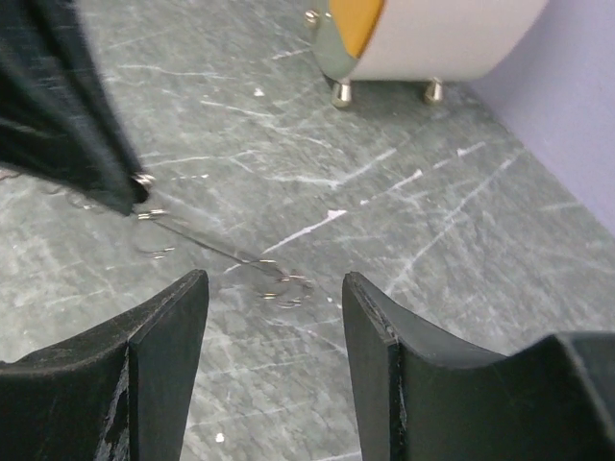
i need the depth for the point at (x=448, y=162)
Approximately 19.5 inches
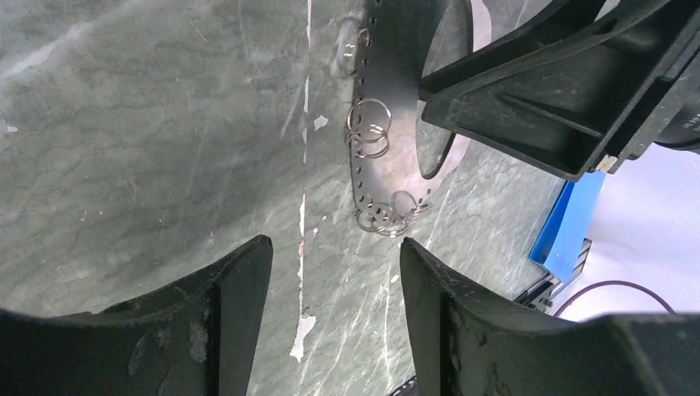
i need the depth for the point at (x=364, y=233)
Approximately 9.0 inches
